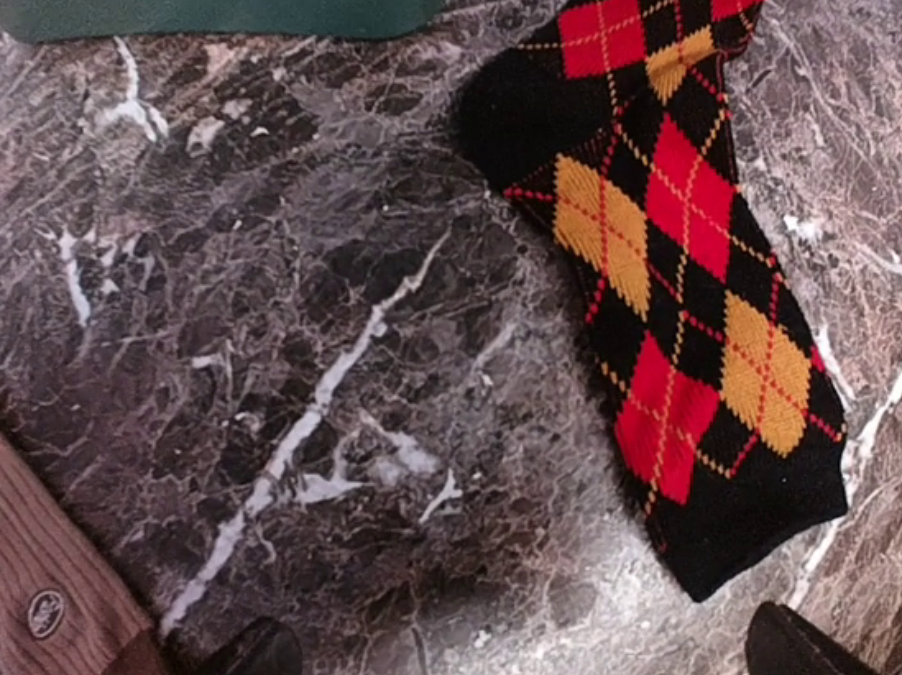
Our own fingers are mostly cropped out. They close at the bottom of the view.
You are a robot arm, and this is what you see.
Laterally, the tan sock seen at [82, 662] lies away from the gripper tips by 15.0 centimeters to the left.
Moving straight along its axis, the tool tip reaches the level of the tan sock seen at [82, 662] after 1.6 centimeters.
